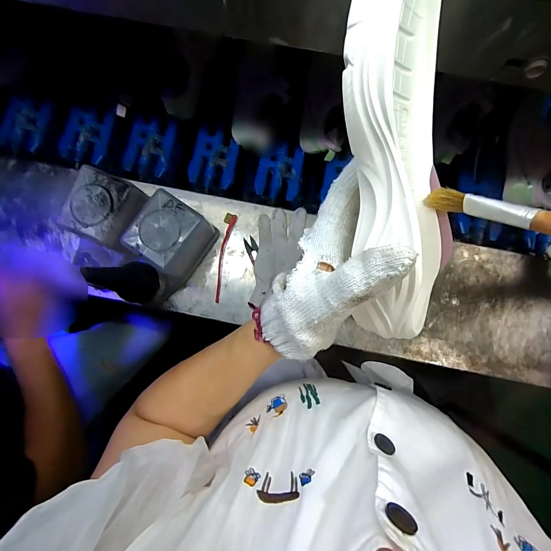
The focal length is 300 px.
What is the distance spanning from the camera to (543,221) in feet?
0.513

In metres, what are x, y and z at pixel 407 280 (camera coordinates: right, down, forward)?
(0.077, 0.003, 0.174)

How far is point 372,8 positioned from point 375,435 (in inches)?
10.79

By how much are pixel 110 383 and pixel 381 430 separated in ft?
2.160

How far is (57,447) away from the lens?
1.587 ft

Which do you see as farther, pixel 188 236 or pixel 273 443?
pixel 188 236

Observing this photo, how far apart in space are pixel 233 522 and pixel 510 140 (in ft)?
2.522

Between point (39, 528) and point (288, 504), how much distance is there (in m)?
0.129

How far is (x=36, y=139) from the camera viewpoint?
62.9cm

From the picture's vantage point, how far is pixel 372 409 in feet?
0.858

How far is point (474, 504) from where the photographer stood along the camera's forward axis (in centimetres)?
20.6

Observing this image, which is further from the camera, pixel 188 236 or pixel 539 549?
pixel 188 236

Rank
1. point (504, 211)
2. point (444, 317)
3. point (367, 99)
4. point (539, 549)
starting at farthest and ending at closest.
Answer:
point (444, 317), point (539, 549), point (504, 211), point (367, 99)

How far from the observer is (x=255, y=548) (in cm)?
16.3

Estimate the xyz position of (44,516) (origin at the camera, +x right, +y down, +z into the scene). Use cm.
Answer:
(-11.0, 11.4, 14.2)

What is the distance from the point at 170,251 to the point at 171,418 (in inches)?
10.47

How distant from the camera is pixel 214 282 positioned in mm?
560

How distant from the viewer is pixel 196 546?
0.542ft

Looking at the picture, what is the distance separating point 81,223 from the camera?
47.1 cm

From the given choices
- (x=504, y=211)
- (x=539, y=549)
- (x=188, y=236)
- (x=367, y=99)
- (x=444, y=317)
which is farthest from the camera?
(x=444, y=317)

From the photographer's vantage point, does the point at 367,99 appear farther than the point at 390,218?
No

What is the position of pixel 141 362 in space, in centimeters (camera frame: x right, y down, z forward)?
(-34.6, 22.4, 77.0)

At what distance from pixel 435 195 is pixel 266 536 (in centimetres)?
23.7
